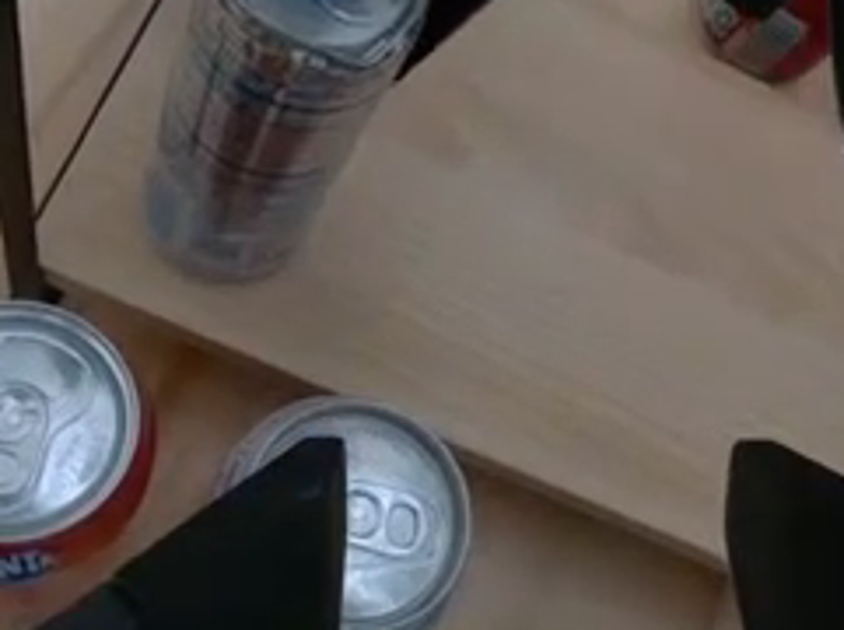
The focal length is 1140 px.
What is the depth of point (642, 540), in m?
0.419
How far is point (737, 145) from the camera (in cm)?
45.0
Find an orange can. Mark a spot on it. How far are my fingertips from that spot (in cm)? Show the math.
Where the fingertips would meet: pixel (546, 499), depth ≈ 11.0 cm
Orange can: pixel (1, 439), depth ≈ 24.6 cm
Forward = object depth − fingertip depth = 24.6 − 11.0 = 13.6 cm
Right of the fingertips ≈ -10.6 cm
Down from the fingertips ≈ 1.1 cm
Total distance = √(forward² + right² + down²) = √(13.6² + (-10.6)² + 1.1²) = 17.3 cm
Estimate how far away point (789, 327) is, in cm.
42.5
